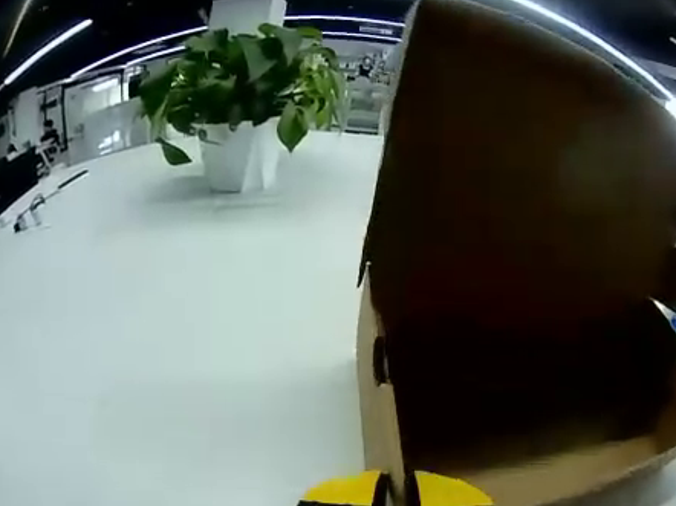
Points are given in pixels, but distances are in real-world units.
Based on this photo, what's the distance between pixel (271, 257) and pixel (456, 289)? ~229 millimeters
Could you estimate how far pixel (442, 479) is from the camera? ~80 millimeters
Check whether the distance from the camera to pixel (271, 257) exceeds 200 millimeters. Yes
